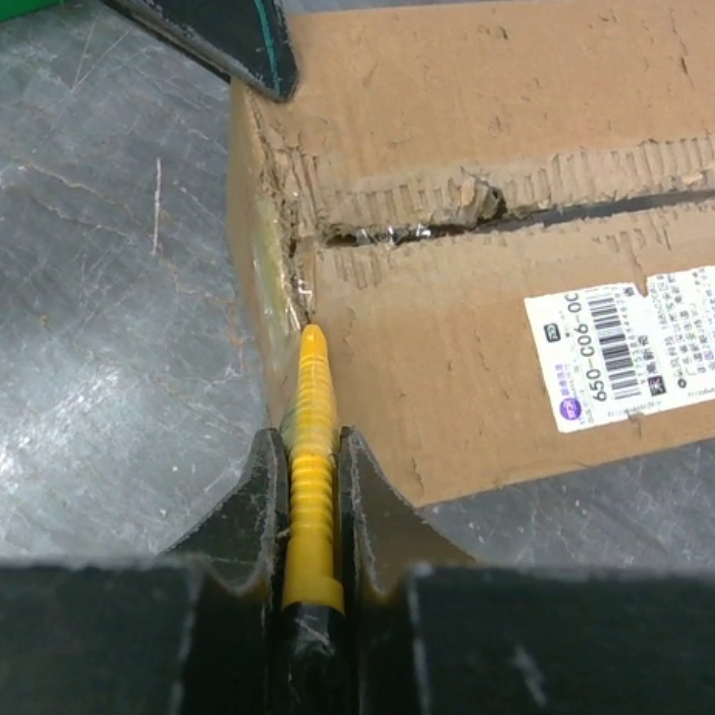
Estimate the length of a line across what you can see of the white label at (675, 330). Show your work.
Actual size ~ 5.0 cm
Opposite edges: (663, 274), (692, 403)
Size in the image = sqrt((692 - 663)**2 + (403 - 274)**2) = 132 px
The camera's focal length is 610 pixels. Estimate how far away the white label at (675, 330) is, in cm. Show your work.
Depth = focal length * actual size / size in the image = 610 * 5.0 / 132 = 23.1 cm
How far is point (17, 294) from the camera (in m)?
0.37
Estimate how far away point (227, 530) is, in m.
0.09
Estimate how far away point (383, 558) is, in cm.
7.5
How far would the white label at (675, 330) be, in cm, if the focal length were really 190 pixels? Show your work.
Depth = focal length * actual size / size in the image = 190 * 5.0 / 132 = 7.2 cm
